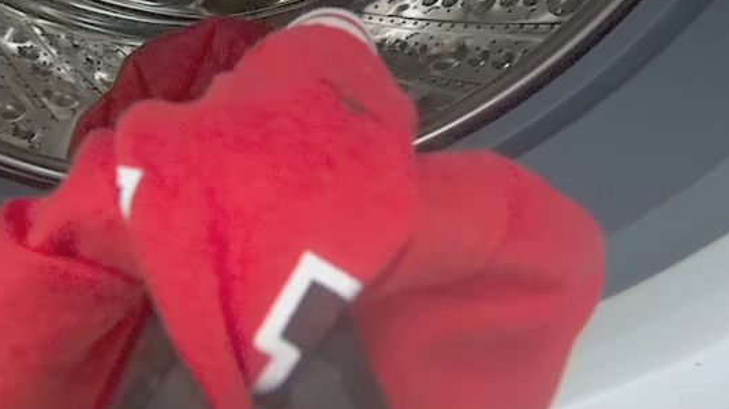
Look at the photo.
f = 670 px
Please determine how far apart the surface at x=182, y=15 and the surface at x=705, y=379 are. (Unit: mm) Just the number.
437

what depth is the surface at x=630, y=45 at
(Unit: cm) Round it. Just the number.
23

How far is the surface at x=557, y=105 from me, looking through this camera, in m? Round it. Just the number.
0.25

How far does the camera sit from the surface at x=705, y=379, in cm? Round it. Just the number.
27

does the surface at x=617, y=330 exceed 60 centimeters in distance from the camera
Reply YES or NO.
NO

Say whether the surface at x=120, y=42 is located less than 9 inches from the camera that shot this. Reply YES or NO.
NO

